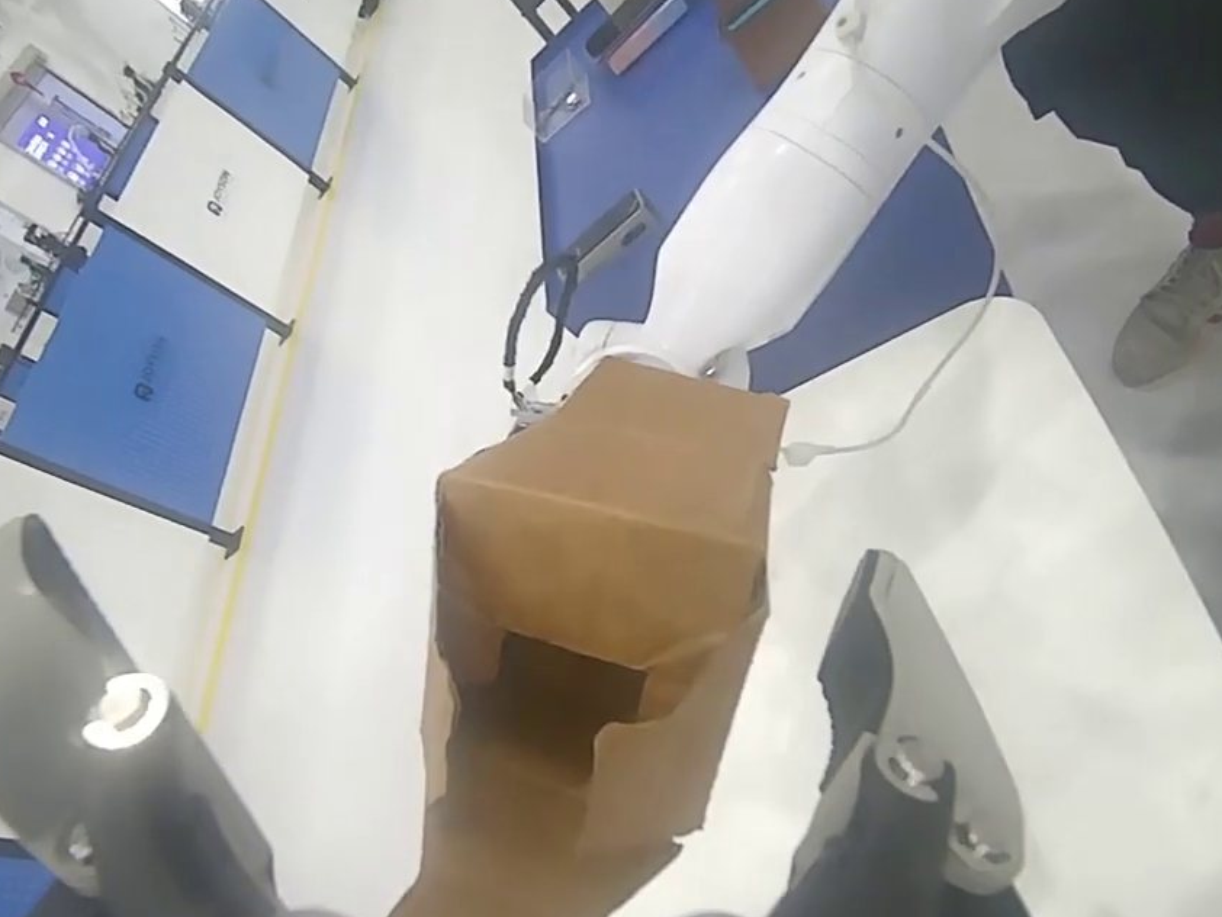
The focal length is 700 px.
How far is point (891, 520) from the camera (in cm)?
57.6
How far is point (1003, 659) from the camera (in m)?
0.482
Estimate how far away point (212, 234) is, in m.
3.951
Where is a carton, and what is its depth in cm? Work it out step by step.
Pixel: (618, 512)
Opposite edges: (433, 648), (743, 684)
Span in pixels = √((743 - 433)² + (684 - 648)²) = 312 px
Real span ≈ 7.7 cm
Depth = focal length · real span / span in pixels = 700 · 7.7 / 312 = 17.3 cm
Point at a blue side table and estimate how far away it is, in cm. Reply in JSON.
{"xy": [659, 128], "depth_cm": 80.6}
